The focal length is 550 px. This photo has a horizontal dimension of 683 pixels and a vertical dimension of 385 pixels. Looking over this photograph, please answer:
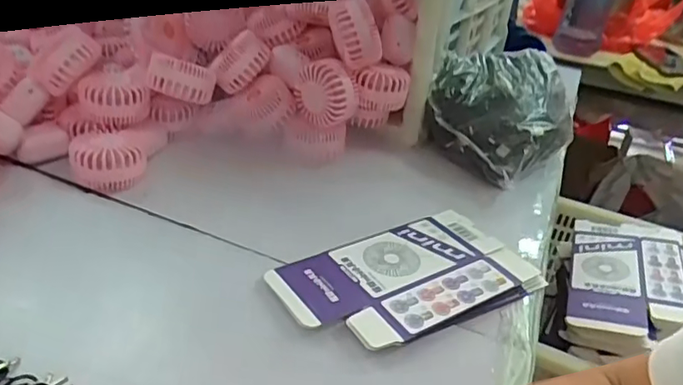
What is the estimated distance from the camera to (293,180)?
60.5 cm

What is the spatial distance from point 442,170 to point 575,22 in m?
0.565

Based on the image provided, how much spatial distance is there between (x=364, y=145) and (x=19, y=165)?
38.1 centimetres

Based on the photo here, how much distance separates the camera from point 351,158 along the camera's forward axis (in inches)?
25.19

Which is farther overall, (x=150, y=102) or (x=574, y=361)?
(x=150, y=102)

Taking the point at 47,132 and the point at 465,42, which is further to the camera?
the point at 465,42

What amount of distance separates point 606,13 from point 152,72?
856 millimetres

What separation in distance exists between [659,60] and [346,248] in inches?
38.47

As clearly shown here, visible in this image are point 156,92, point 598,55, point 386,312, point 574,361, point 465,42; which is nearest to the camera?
point 386,312

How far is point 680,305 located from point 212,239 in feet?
1.617

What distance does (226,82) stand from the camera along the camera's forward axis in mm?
636

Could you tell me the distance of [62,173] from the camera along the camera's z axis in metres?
0.565

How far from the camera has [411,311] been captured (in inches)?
17.48

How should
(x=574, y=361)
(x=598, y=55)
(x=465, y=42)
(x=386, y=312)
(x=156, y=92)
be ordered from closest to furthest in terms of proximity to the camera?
(x=386, y=312), (x=574, y=361), (x=156, y=92), (x=465, y=42), (x=598, y=55)

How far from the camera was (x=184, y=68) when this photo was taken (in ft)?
1.950

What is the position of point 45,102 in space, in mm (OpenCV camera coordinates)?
(-315, -96, 589)

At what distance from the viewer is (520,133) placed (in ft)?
2.036

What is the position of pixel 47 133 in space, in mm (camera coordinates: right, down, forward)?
(-309, -62, 584)

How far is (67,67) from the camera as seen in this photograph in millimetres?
568

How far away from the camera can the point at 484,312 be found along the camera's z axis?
467mm

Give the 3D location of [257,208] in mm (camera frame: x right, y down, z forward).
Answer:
(-97, 19, 644)

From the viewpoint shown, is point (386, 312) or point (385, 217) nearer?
point (386, 312)

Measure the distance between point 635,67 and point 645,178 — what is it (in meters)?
0.849
